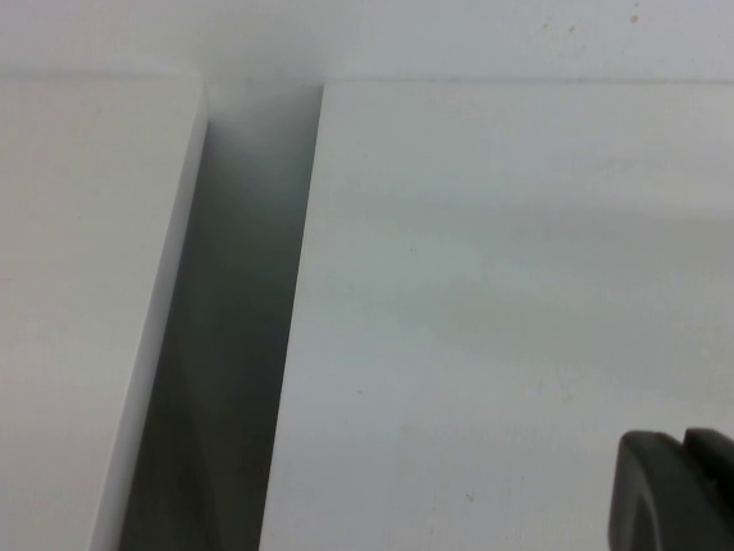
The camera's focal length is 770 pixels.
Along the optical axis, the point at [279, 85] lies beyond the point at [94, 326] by 16.4 cm.
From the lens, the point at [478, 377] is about 36.0 cm away.
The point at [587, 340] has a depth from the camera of 37.4 cm.
